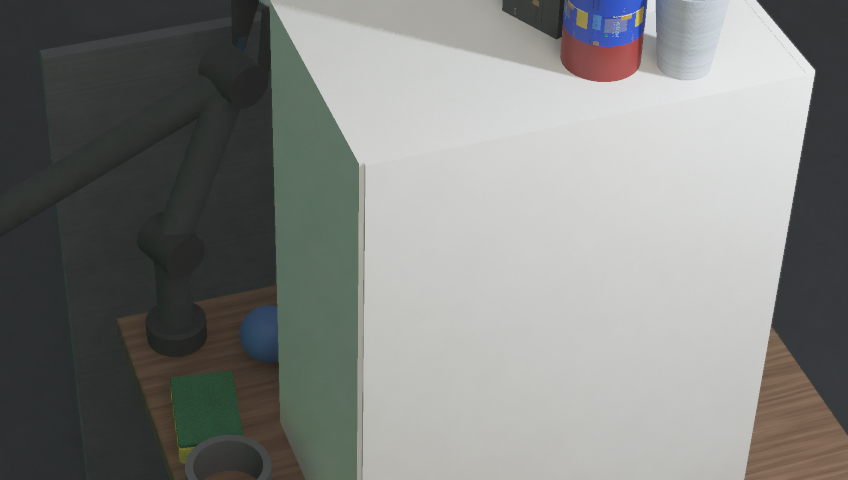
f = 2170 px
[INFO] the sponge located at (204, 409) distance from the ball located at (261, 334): 0.12 metres.
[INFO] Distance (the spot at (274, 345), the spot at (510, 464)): 0.40 metres.
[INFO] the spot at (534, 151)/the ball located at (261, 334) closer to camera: The spot at (534, 151).
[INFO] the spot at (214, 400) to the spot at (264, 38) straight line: 0.43 metres.
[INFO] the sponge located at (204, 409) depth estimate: 2.44 metres.
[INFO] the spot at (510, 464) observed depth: 2.23 metres.
